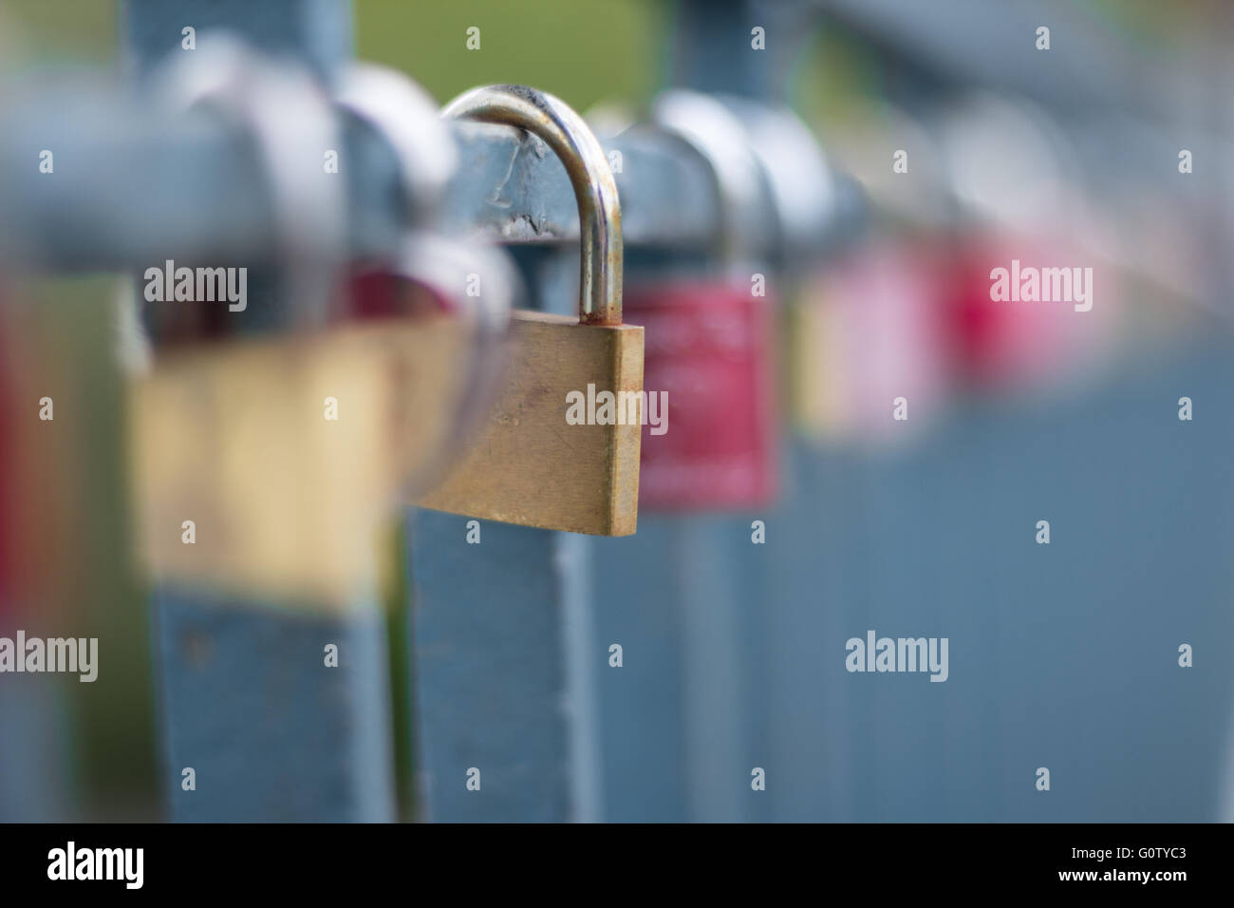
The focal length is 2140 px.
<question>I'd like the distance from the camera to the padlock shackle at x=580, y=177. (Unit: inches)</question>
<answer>11.5 in</answer>
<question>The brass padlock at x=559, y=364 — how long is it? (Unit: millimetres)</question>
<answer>59 mm</answer>
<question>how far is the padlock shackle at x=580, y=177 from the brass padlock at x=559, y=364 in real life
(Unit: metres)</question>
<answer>0.026 m</answer>
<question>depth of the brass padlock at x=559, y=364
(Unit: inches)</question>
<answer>11.8 in</answer>
